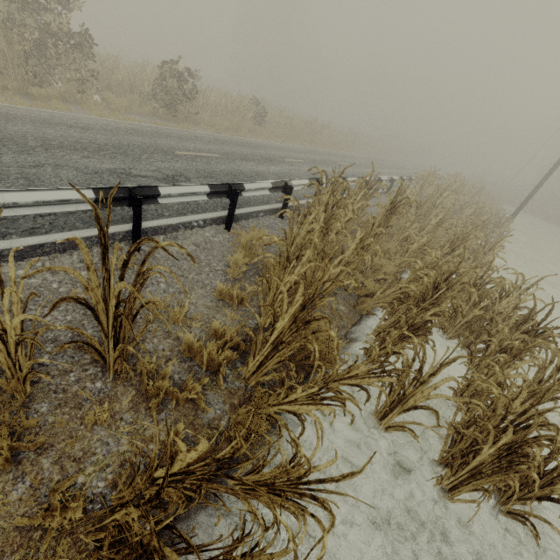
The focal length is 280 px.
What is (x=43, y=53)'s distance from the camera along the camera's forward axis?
11.2 meters

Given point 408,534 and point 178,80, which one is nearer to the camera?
point 408,534

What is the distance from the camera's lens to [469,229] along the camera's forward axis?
28.8 feet

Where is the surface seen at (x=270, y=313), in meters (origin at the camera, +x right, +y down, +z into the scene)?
(-0.12, 0.45, 3.73)

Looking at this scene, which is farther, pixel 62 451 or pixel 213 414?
pixel 213 414

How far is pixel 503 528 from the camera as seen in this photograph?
10.8ft

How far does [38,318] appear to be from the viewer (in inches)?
72.8

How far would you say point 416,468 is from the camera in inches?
139

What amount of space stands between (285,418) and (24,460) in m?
2.35

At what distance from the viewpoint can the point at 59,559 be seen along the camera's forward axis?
1745mm

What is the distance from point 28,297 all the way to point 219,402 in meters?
1.91

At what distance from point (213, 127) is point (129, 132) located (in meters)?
7.92

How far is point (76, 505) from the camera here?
1870 millimetres

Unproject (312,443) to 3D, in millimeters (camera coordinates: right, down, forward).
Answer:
(392, 1951, 3348)

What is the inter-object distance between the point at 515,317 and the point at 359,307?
2.45 meters

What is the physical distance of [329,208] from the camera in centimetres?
463

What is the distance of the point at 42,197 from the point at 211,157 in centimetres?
686

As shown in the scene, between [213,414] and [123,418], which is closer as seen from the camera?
[123,418]

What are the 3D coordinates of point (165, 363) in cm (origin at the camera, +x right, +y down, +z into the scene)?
(-126, 92, 309)

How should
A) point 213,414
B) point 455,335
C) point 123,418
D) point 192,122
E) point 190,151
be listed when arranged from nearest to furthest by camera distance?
point 123,418, point 213,414, point 455,335, point 190,151, point 192,122

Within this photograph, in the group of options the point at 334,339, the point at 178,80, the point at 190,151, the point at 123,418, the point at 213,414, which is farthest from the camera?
the point at 178,80

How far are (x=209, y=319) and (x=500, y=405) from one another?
3.55m

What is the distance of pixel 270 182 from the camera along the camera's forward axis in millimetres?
6871
